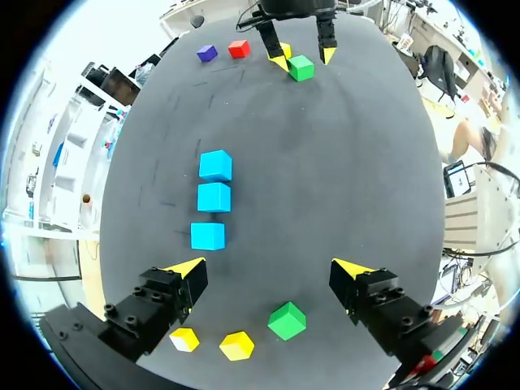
Operator: I'm wondering whether the small blue cube at (x=214, y=199) is less wide than 6 cm.
Options: No | Yes
Robot: Yes
Operator: Is it the small light-blue cube at (x=215, y=162) or the green cube at (x=288, y=321) that's farther from the camera?
Options: the green cube | the small light-blue cube
Robot: the small light-blue cube
Operator: I want to know how far the small blue cube at (x=214, y=199) is from the camera.
Options: 9.5 cm | 18.0 cm
Robot: 18.0 cm
